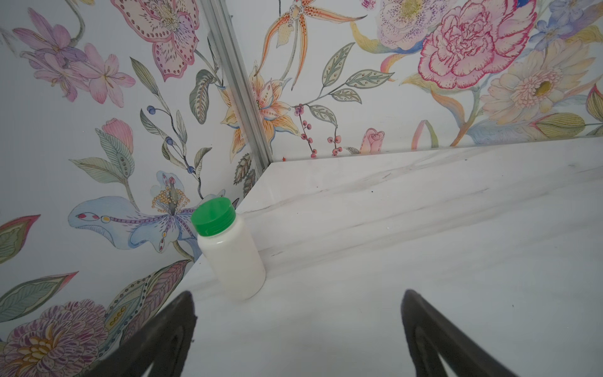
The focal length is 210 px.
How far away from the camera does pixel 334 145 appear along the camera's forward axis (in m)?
0.515

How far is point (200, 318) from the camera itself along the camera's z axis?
0.236 metres

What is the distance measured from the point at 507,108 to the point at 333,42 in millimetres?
342

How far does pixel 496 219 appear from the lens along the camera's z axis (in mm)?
251

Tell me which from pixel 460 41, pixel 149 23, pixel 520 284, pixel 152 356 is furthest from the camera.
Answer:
pixel 460 41

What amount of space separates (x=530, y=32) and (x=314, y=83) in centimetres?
35.7

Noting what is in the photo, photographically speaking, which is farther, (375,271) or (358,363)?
(375,271)

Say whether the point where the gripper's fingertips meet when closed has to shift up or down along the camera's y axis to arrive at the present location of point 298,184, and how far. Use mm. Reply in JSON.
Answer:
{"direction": "up", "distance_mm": 49}

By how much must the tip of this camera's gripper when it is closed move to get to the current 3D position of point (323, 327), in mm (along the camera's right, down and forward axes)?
(24, 76, 106)

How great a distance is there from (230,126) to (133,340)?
457 millimetres

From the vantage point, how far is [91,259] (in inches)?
9.79

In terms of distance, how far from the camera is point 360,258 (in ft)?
0.825

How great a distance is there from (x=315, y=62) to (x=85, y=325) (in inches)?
20.29

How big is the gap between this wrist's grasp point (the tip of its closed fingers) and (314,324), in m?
0.135

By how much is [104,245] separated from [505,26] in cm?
65.4

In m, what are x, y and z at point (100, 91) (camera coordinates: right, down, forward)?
(-0.244, -0.106, 0.260)

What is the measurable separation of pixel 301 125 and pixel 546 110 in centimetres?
45.3

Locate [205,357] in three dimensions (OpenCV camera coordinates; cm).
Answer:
(-8.9, 15.6, 20.2)

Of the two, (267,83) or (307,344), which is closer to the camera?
(307,344)

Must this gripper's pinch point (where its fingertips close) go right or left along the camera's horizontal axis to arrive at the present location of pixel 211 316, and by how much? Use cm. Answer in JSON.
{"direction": "left", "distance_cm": 9.6}

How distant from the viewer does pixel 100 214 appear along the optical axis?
25.9 centimetres

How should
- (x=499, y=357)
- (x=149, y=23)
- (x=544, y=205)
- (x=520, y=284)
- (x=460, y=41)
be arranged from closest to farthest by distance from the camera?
(x=499, y=357)
(x=520, y=284)
(x=544, y=205)
(x=149, y=23)
(x=460, y=41)

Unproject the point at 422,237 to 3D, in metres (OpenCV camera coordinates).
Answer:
(0.149, 0.061, 0.255)

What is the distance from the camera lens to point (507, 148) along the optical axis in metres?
0.356

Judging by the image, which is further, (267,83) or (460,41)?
(267,83)

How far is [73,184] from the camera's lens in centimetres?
23.6

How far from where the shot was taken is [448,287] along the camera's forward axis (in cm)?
20.2
